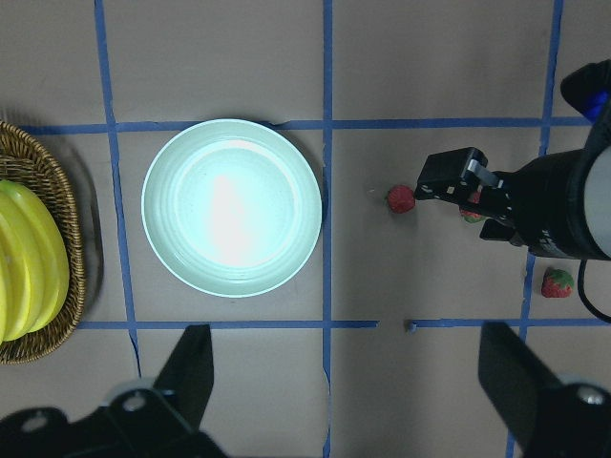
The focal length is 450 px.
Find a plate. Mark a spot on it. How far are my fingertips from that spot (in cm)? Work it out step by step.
Where the fingertips would meet: pixel (345, 335), depth ≈ 15.9 cm
Plate: pixel (232, 207), depth ≈ 50.0 cm
Ahead = object depth - fingertip depth = 50.0 - 15.9 = 34.1 cm
Right of the fingertips ≈ -10.2 cm
Down from the fingertips ≈ -6.1 cm
Distance = √(ahead² + right² + down²) = √(34.1² + (-10.2)² + (-6.1)²) = 36.1 cm
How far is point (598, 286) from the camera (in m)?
0.527
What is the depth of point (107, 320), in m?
0.539
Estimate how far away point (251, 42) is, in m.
0.466
